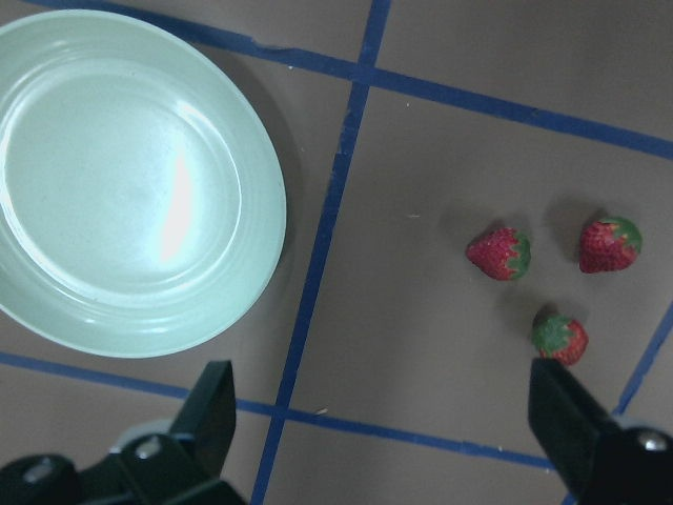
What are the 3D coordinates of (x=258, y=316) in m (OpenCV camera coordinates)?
(-0.058, 0.043, 0.327)

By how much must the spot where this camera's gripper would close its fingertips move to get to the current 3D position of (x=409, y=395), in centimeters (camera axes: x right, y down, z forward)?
(3.5, 6.4, 19.2)

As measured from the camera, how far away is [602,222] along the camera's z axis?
0.291 m

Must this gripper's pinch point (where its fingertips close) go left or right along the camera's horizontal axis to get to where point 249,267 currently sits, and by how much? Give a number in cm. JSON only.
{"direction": "left", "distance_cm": 6.9}

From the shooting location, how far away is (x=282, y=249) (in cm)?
31.1

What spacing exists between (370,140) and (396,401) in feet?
0.610

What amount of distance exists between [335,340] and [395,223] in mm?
91

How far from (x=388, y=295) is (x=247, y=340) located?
0.330 ft

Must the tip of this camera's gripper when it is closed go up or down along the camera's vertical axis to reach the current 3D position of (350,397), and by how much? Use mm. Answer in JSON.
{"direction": "down", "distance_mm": 66}

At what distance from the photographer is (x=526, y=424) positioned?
0.360 meters

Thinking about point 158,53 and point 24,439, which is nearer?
point 158,53

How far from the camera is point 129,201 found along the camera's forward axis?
291mm

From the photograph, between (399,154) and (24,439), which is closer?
(399,154)

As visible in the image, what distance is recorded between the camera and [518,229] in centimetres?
30.7

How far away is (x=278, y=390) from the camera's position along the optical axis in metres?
0.349

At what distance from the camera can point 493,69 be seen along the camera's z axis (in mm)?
272

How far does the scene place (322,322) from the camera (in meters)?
0.329

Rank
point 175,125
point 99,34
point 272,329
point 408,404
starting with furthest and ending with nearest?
point 408,404
point 272,329
point 175,125
point 99,34

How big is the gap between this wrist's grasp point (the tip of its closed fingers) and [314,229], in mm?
158

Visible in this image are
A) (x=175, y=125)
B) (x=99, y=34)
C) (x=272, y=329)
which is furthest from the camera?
(x=272, y=329)

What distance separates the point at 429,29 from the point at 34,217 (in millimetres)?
253

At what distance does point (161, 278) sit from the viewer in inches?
12.13

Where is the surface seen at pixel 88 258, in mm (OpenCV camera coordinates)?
(-158, 5, 303)

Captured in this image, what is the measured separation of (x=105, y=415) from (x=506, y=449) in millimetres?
297

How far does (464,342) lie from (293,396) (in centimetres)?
12.6

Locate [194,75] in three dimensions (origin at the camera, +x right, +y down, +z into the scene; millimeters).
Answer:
(-79, -92, 256)
